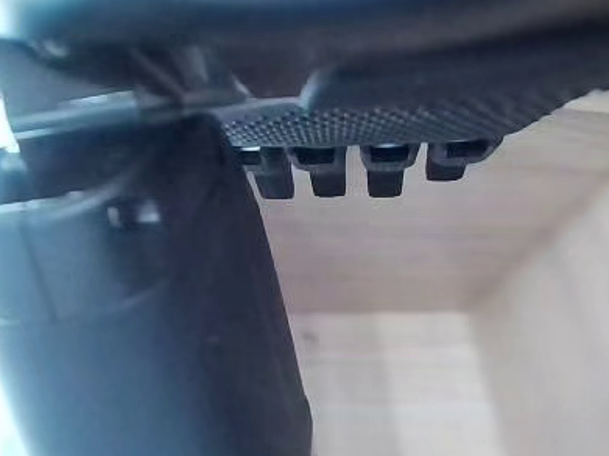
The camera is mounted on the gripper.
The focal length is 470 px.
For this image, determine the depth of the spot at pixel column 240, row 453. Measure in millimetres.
Around 65 millimetres

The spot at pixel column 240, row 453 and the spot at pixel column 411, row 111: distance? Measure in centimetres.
Around 5.3 centimetres

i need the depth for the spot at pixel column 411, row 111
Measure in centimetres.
Around 6.3 centimetres

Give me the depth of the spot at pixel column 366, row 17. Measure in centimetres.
Around 4.9 centimetres

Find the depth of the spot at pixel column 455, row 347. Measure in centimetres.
Around 50.8 centimetres

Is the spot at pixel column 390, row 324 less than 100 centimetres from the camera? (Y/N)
Y

